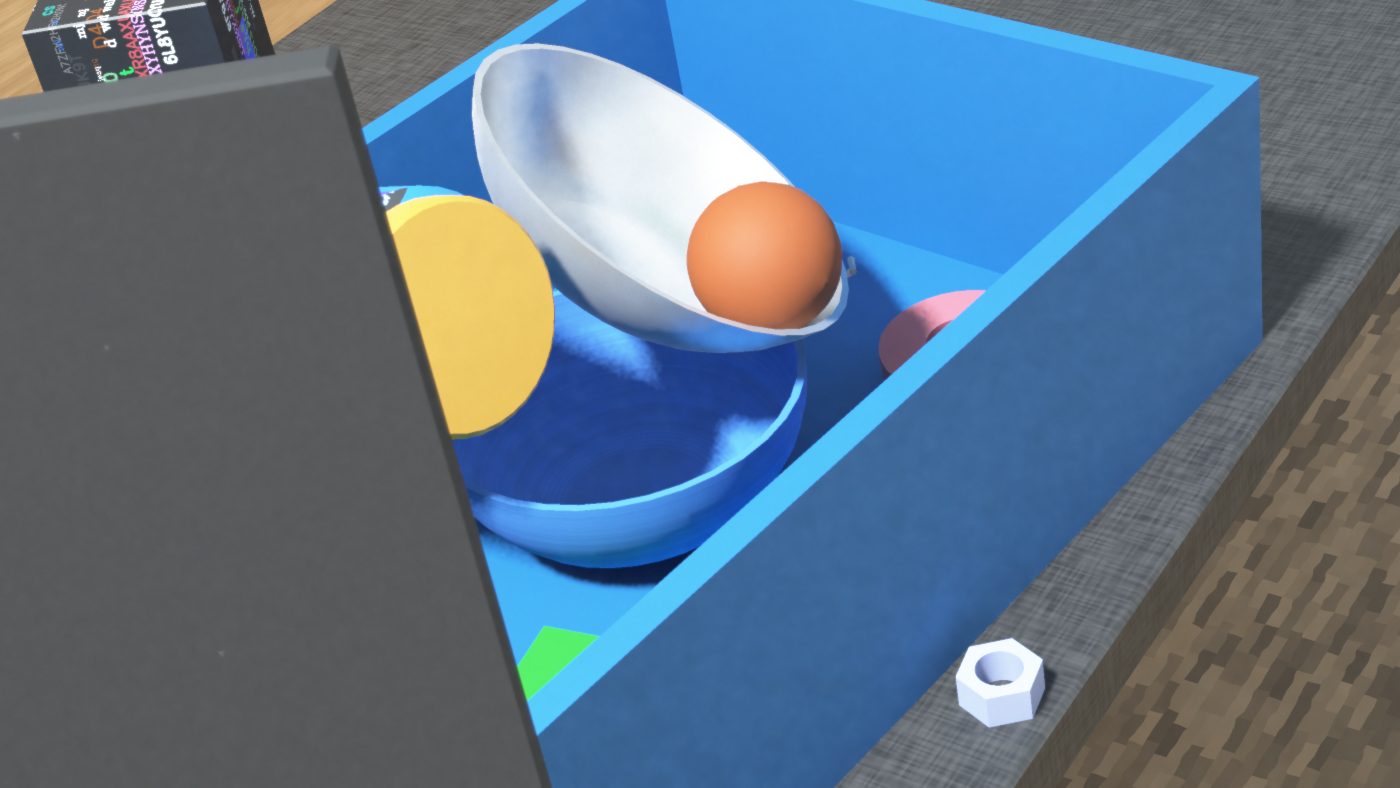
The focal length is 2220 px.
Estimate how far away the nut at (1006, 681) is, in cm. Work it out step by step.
Real size ≈ 2.8 cm
Opposite edges: (958, 691), (1043, 674)
Size in pixels = sqrt((1043 - 958)^2 + (691 - 674)^2) = 87 px
Distance from the camera = focal length * real size / size in pixels = 2220 * 2.8 / 87 = 71.4 cm
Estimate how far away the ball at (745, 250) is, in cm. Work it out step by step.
Real size ≈ 5.5 cm
Opposite edges: (689, 241), (841, 266)
Size in pixels = sqrt((841 - 689)^2 + (266 - 241)^2) = 154 px
Distance from the camera = focal length * real size / size in pixels = 2220 * 5.5 / 154 = 79.3 cm
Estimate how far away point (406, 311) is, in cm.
33.5
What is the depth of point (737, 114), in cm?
100.1
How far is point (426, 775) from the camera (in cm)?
39.0
